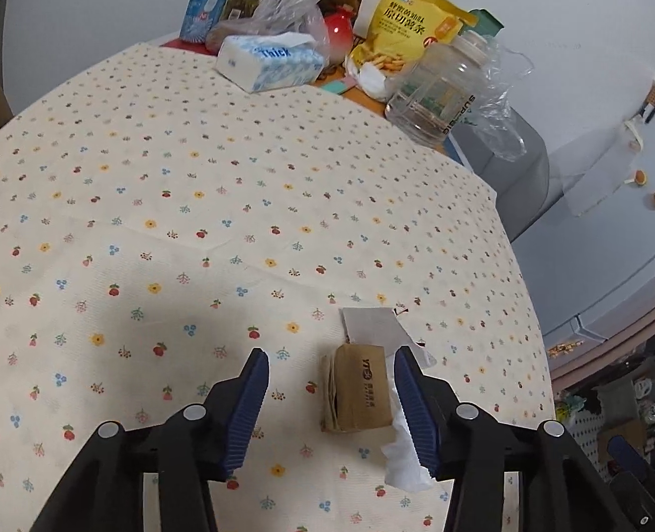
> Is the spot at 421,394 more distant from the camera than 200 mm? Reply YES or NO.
NO
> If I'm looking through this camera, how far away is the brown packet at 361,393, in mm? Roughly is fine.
145
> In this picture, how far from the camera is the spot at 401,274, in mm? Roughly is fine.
260
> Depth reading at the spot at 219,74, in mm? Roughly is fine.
346
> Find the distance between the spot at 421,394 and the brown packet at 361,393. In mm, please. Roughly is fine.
61
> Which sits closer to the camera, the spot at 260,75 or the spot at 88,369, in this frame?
spot at 88,369
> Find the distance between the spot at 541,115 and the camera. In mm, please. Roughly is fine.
784
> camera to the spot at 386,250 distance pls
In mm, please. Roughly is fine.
269
